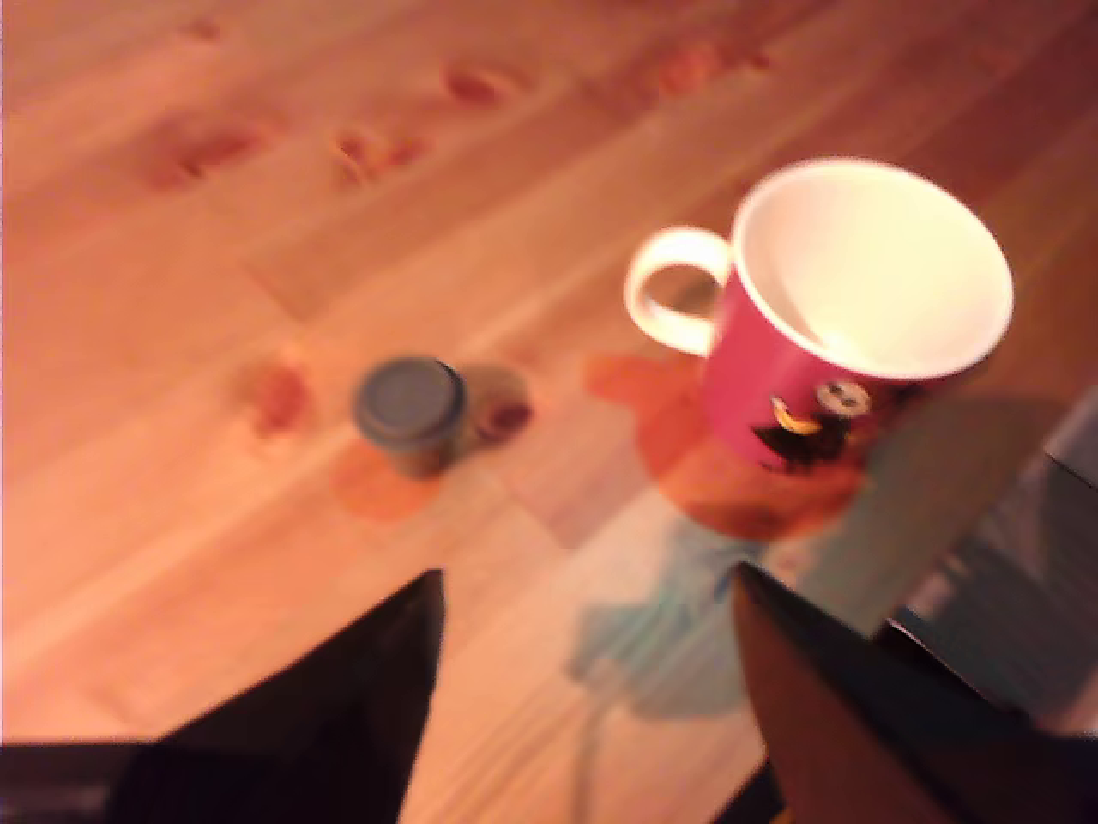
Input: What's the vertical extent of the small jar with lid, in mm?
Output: about 41 millimeters
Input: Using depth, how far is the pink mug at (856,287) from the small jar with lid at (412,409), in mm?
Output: about 166 millimeters
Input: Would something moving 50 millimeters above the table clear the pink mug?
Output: no
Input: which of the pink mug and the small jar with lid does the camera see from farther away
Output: the pink mug
